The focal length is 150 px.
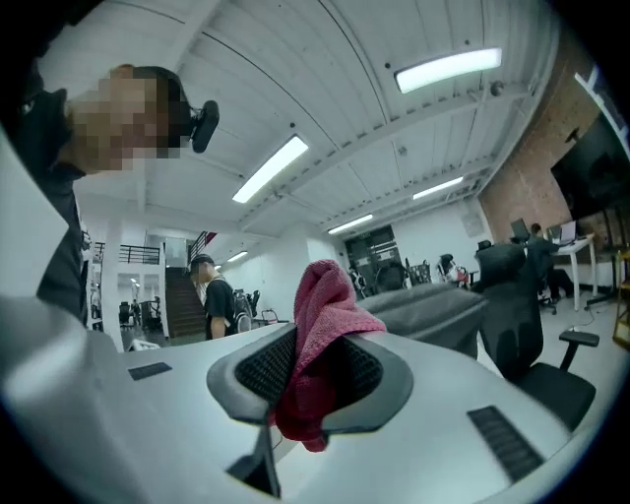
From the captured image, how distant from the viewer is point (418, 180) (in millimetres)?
2864

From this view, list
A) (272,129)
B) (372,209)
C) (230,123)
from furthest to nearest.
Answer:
(372,209), (272,129), (230,123)

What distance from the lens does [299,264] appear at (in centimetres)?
377.4

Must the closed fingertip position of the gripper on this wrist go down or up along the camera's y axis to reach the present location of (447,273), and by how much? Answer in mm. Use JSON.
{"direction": "down", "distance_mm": 368}

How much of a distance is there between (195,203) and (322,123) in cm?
240.9

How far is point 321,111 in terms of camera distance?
4.174 ft

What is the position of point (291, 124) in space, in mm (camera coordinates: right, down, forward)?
(-227, -1388, 1363)

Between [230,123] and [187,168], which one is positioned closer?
[230,123]

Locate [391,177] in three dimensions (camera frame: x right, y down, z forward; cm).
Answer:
(162.5, -147.4, 268.4)

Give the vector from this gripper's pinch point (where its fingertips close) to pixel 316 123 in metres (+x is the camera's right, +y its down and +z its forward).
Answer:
(0.055, -1.499, 1.305)

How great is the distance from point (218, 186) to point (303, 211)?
1.932 metres

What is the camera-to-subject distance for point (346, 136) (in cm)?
164.5

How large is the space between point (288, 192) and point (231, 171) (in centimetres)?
94.4

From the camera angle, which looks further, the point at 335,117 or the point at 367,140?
the point at 367,140

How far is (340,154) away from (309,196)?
1.183 m

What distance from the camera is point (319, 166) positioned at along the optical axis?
2041 mm

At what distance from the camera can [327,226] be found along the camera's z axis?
170.09 inches

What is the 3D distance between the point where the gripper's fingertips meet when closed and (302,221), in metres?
3.835

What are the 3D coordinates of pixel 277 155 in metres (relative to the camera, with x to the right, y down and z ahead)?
(-0.350, -0.936, 1.315)

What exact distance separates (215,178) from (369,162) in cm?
245.4

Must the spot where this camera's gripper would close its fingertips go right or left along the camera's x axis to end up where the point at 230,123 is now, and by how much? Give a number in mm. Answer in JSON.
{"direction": "left", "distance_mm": 842}

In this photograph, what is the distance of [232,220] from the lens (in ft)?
10.103

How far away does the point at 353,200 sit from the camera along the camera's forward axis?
3.396 m

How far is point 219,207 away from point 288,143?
2042 millimetres

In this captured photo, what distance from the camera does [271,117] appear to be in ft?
4.049

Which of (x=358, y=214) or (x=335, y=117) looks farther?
(x=358, y=214)

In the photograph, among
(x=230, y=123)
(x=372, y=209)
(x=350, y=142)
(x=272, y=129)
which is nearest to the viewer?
(x=230, y=123)
